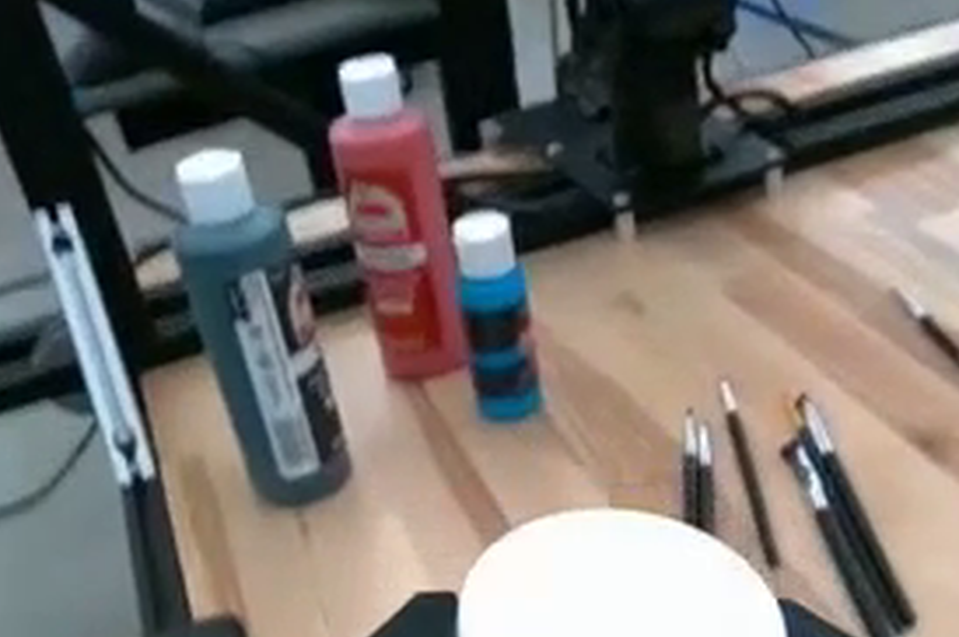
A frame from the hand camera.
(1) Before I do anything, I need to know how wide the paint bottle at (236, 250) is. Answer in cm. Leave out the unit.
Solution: 4.7
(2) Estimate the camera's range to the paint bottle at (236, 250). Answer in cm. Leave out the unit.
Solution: 46.2
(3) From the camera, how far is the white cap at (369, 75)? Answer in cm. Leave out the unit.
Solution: 53.0
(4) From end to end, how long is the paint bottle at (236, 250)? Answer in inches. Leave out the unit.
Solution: 6.4
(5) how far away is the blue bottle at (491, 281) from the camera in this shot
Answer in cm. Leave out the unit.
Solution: 52.7
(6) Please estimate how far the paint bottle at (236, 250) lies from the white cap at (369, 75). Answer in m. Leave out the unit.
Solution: 0.125
